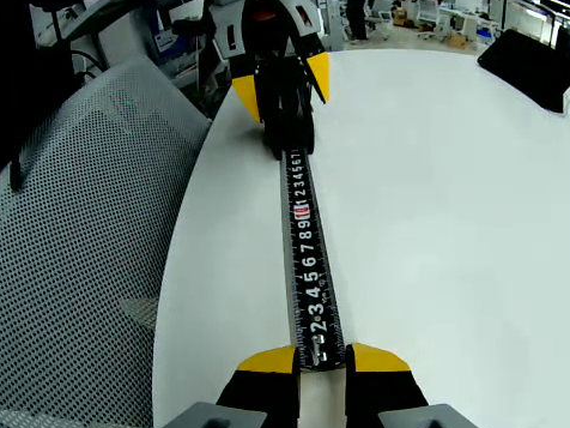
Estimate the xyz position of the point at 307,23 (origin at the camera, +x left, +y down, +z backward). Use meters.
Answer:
(-0.013, -0.174, -0.184)

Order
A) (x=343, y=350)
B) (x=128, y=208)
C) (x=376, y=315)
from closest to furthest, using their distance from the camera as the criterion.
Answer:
(x=343, y=350)
(x=376, y=315)
(x=128, y=208)

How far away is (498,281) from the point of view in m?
0.117

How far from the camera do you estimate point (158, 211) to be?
245mm

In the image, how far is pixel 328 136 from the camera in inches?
9.94

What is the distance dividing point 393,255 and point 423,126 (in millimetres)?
166

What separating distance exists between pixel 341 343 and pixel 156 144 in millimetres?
282

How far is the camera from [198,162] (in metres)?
0.275

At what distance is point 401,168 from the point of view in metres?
0.199

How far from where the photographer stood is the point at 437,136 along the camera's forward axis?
218 millimetres

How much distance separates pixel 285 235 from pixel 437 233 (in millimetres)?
108

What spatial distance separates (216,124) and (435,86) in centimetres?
32.3

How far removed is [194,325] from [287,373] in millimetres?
100

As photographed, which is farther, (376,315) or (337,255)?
(337,255)

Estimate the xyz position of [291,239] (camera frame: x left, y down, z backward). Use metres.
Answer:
(-0.004, 0.016, -0.165)

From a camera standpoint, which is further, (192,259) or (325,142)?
(325,142)

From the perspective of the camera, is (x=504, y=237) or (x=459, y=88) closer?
(x=504, y=237)

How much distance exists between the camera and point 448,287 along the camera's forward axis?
0.127 meters

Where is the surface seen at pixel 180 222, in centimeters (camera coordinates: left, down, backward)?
(9.6, 0.7, -21.8)

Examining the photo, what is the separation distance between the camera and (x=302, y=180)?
20.0cm

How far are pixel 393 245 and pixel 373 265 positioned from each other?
0.068ft

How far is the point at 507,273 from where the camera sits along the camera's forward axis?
11.8cm

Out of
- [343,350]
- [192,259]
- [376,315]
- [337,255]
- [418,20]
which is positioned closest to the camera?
[343,350]
